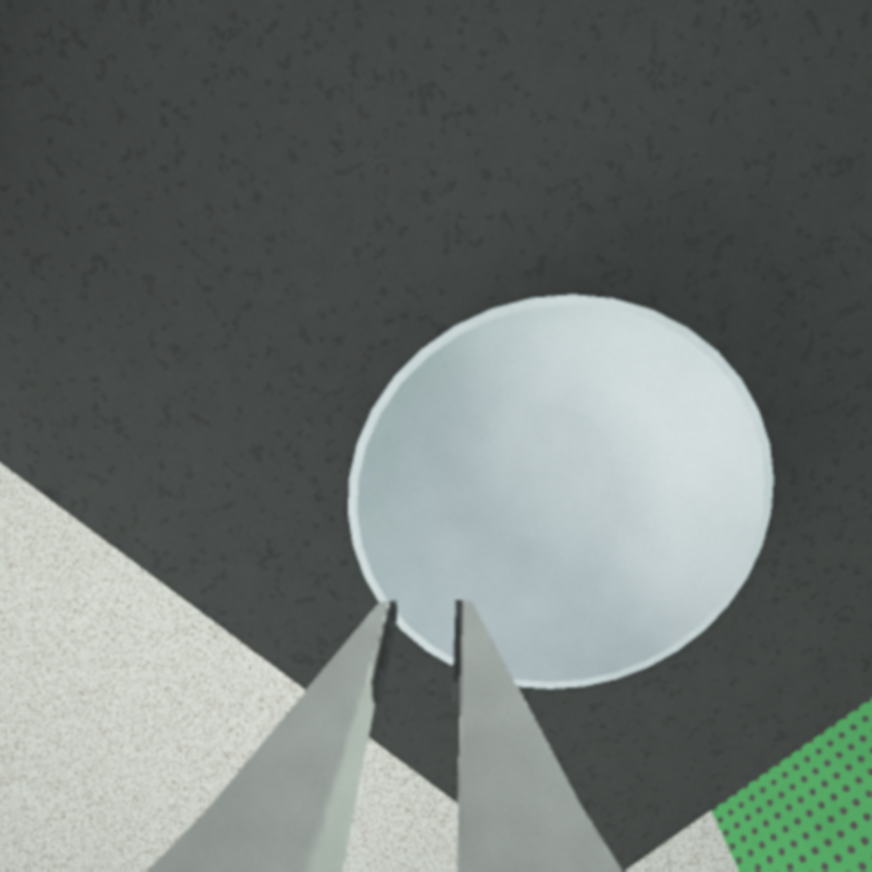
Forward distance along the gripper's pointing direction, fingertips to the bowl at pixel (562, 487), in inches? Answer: I'd say 4.8 in.
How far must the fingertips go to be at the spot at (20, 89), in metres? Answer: Around 0.245 m to the spot at (20, 89).
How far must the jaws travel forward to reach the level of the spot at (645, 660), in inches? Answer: About 3.2 in, forward only.
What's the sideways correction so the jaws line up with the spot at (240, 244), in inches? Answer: Looks like 3.2 in left.
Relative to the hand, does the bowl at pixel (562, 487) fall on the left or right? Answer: Right!
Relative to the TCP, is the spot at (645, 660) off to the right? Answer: Yes
